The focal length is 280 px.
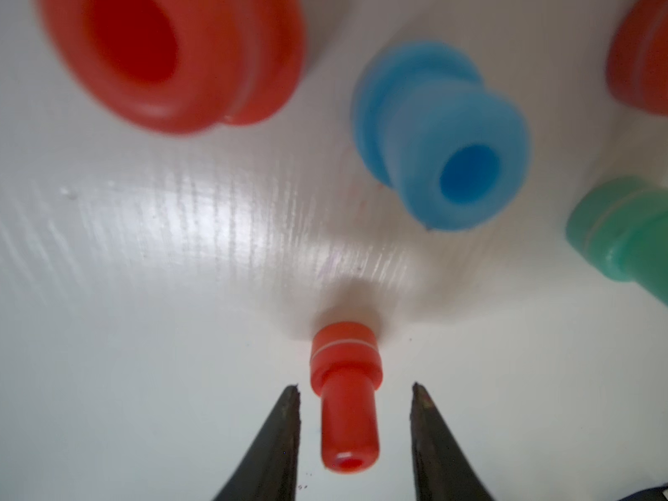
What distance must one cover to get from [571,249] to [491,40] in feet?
0.246

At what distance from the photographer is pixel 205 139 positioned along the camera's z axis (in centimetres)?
6.8

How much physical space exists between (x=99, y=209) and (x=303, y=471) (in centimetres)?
17.4

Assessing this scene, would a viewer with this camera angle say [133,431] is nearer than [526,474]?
Yes

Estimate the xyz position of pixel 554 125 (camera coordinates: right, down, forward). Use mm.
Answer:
(59, -31, 70)

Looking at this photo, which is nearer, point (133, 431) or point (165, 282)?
point (165, 282)

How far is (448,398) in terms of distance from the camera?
0.143 metres

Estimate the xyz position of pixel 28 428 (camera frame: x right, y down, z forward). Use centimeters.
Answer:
(-12.3, 6.7, 12.6)

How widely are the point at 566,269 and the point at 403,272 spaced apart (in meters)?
0.063

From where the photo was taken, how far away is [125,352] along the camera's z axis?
0.347ft

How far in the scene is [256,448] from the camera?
72 millimetres

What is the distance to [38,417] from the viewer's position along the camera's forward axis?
0.122 m

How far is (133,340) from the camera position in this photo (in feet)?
0.336

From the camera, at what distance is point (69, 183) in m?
0.072

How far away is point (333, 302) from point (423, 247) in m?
0.036

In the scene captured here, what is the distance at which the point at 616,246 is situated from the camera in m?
0.074

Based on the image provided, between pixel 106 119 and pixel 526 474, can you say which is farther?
pixel 526 474

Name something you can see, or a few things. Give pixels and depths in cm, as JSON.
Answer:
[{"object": "upright red stamp", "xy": [345, 356], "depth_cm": 9.5}]
